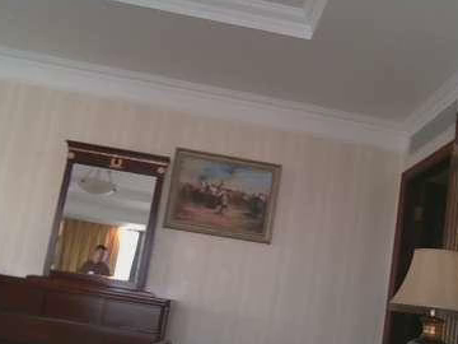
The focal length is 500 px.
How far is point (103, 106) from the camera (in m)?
3.755
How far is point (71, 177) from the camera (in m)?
3.610
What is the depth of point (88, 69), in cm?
372.8
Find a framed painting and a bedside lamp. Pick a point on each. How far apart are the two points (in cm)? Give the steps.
Framed painting: pixel (223, 195), depth: about 377.1 cm
Bedside lamp: pixel (431, 291), depth: about 240.5 cm
Gap in the image plane: about 126.3 cm
Depth gap = 377.1 - 240.5 = 136.6 cm
Distance = sqrt(gap in the image plane^2 + depth gap^2) = sqrt(126.3^2 + 136.6^2) = 186.0 cm
